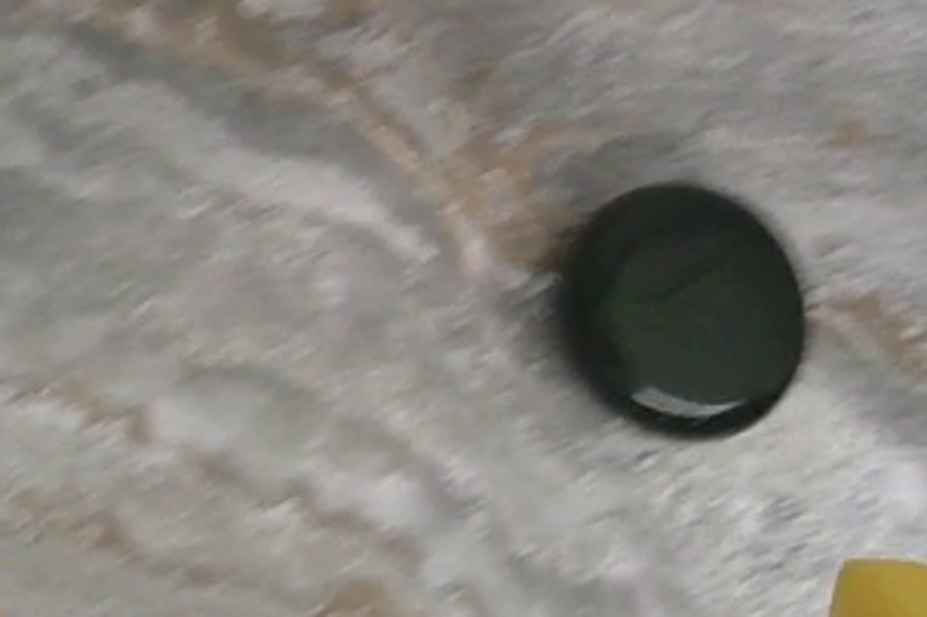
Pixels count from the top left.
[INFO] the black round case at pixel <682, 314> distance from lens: 9 inches.
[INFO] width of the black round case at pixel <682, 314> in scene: 2 inches.
